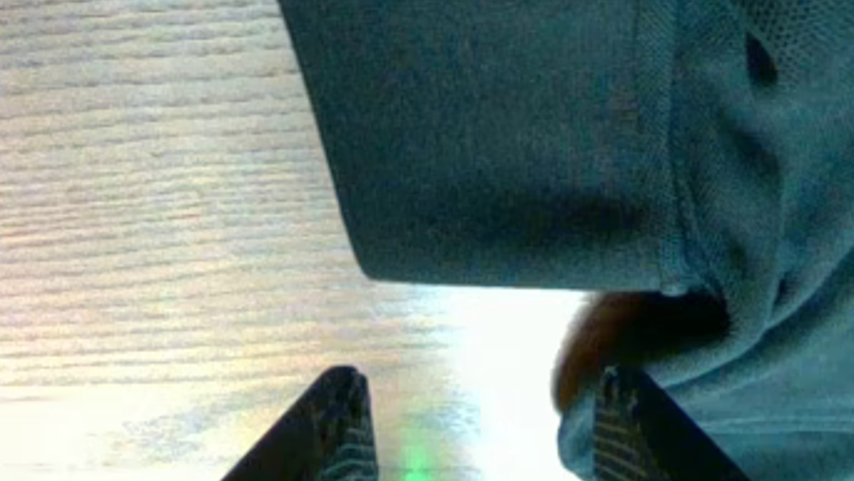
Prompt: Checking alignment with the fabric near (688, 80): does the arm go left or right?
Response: right

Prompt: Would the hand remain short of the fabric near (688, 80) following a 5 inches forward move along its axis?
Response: No

